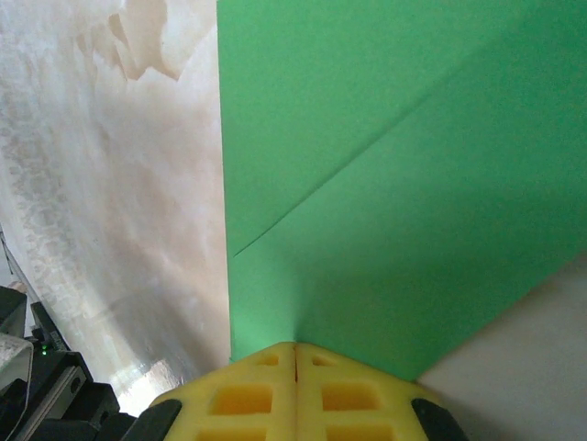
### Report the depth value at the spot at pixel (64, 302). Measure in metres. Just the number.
0.322

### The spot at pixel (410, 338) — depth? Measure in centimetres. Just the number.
6.8

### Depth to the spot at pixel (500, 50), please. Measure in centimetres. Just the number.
4.7

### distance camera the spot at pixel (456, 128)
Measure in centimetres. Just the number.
5.3

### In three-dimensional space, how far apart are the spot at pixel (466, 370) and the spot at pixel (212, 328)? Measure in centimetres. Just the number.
8.7

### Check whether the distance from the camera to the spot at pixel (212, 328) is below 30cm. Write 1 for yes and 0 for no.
1

